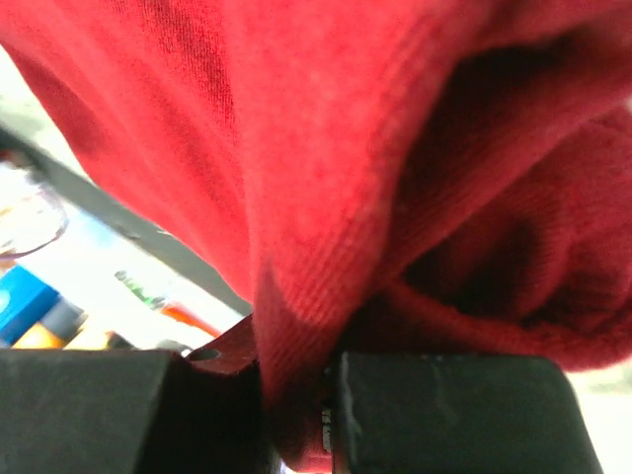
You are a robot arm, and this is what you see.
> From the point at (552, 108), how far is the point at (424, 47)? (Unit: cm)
That's roughly 3.1 cm.
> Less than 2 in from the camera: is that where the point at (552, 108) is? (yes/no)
no
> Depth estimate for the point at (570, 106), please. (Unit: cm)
Its depth is about 7.5 cm.
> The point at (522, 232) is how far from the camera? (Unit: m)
0.090 m or so.
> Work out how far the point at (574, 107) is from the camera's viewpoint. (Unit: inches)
Maybe 3.0 in.
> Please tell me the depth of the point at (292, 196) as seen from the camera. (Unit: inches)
Estimated at 2.9 in.
